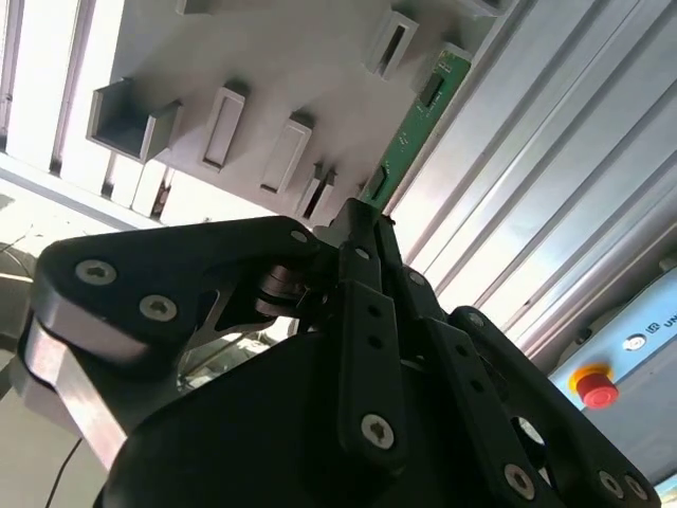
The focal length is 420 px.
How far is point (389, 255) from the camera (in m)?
0.142
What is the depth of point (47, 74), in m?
0.281
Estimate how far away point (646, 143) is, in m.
0.293
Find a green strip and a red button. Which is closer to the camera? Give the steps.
Green strip: at (452, 68), depth ≈ 15.5 cm
Red button: at (596, 388), depth ≈ 34.0 cm
Compare the depths: 15.5 < 34.0
Answer: green strip
